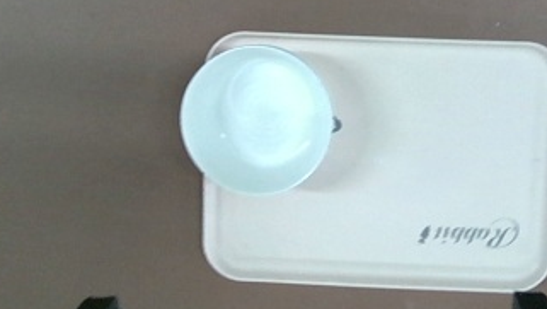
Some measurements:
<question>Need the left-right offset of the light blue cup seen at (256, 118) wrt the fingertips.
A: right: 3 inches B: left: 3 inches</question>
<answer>B</answer>
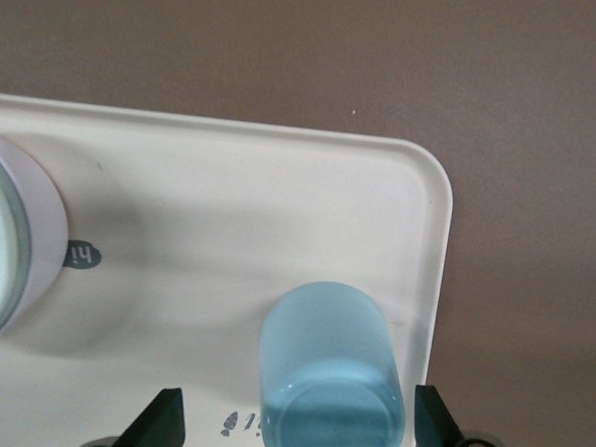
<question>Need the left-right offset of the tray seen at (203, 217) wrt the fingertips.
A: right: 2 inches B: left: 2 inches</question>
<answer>B</answer>
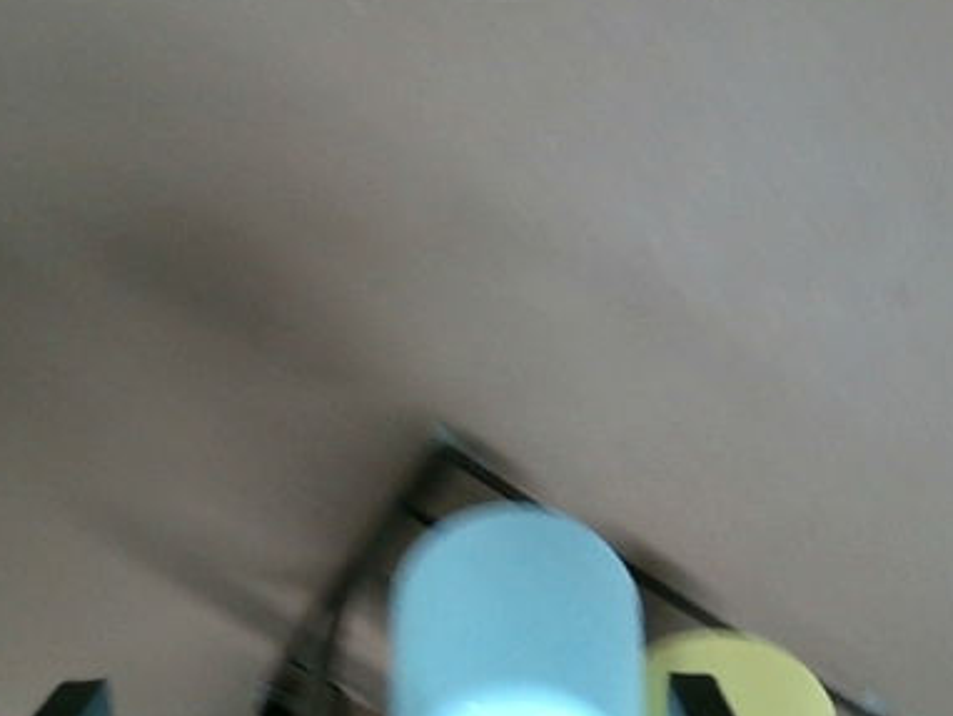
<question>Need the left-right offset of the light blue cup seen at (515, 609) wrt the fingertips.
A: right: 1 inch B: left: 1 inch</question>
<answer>A</answer>
